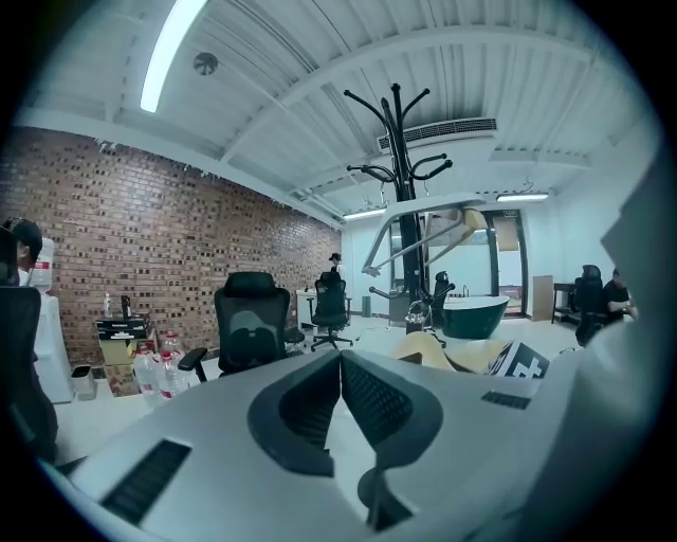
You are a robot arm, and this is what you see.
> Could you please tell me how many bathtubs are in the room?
One bathtub
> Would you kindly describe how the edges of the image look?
The corners are black and the view is strongly curved, as through a fisheye lens.
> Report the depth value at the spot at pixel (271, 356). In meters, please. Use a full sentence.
From the lens, the spot at pixel (271, 356) is about 1.28 meters away.
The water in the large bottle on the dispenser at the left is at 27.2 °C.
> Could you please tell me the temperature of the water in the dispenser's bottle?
The water in the dispenser's bottle is at 27.2 °C.
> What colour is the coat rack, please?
Black
